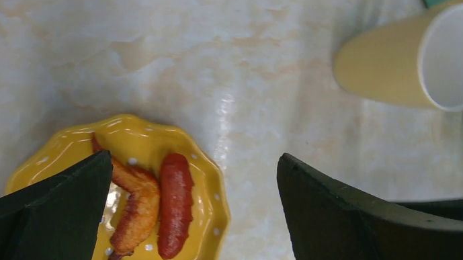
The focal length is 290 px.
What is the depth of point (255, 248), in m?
0.317
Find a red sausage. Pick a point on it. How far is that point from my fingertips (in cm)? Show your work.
Where the fingertips would meet: pixel (191, 160), depth ~ 14.9 cm
Red sausage: pixel (176, 203), depth ~ 24.5 cm
Forward = object depth - fingertip depth = 24.5 - 14.9 = 9.6 cm
Right of the fingertips ~ -1.3 cm
Down from the fingertips ~ 4.9 cm
Distance = sqrt(forward**2 + right**2 + down**2) = sqrt(9.6**2 + (-1.3)**2 + 4.9**2) = 10.9 cm
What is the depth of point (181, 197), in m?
0.245
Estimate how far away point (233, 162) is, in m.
0.296
